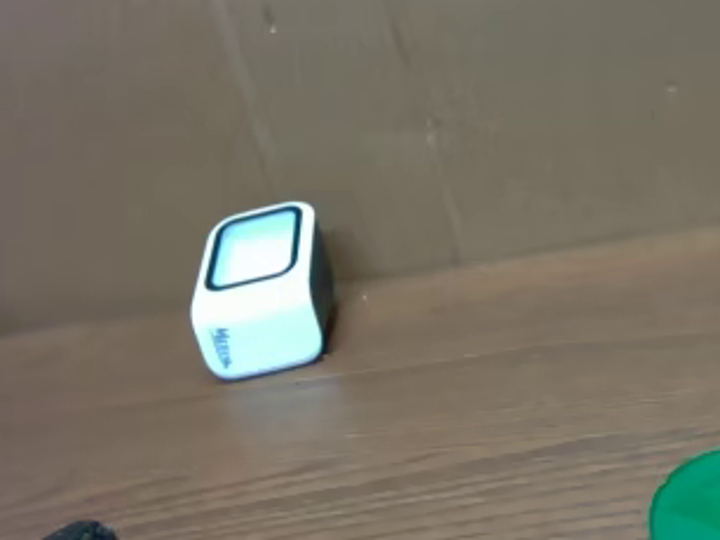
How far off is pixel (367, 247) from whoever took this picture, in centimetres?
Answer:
Roughly 67.4 centimetres from the viewpoint.
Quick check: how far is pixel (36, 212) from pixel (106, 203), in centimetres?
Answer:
It's about 8.0 centimetres.
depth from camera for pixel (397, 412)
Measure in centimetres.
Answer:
The camera is 46.9 centimetres from pixel (397, 412).
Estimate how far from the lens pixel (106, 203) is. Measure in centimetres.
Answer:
I'd say 74.5 centimetres.
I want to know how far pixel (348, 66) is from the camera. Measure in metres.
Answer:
Somewhere near 0.609 metres.
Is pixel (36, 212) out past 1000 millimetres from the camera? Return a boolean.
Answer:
False
